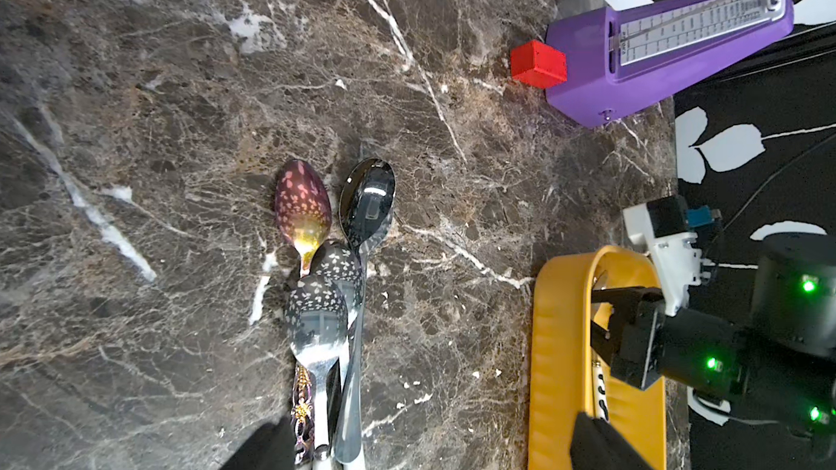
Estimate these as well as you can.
What is the distance that the fingertips are from the purple wedge-shaped stand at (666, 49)? In mm, please. No need to be exact.
Answer:
415 millimetres.
What do the fingertips have to move, sideways, up/down and forward/back, to reach the small red block? In mm, please. No need to be exact.
Answer:
110 millimetres to the right, then 24 millimetres up, then 350 millimetres forward.
